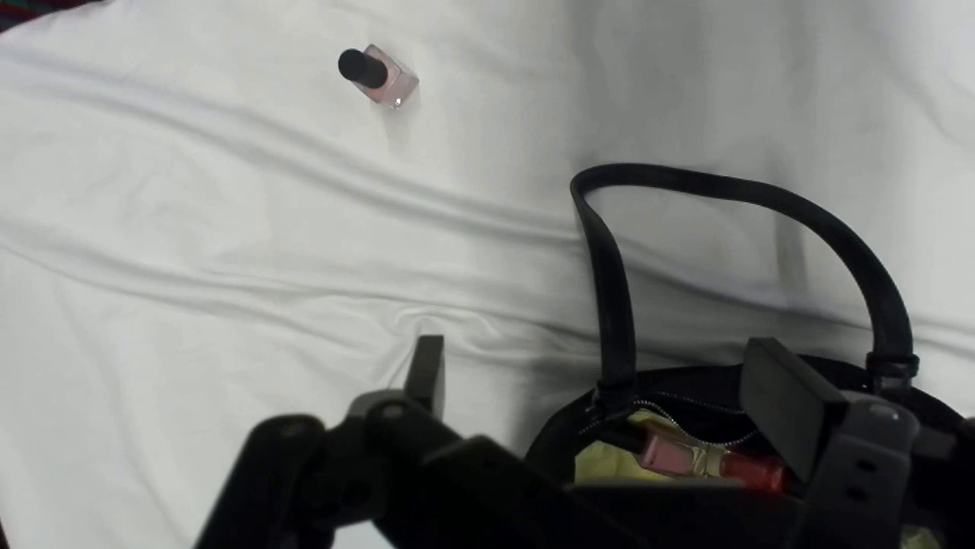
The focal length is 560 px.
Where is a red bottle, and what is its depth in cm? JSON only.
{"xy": [753, 472], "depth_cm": 33.9}
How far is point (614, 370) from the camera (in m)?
0.25
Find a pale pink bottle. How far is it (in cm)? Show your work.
Pixel: (391, 81)
Opposite edges: (362, 92), (389, 56)
Size in pixels = sqrt((389 - 362)**2 + (92 - 56)**2) = 45 px
Physical size ~ 2.9 cm
Depth = focal length * physical size / size in pixels = 560 * 2.9 / 45 = 36.1 cm
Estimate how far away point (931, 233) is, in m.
0.36
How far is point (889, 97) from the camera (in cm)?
35.1
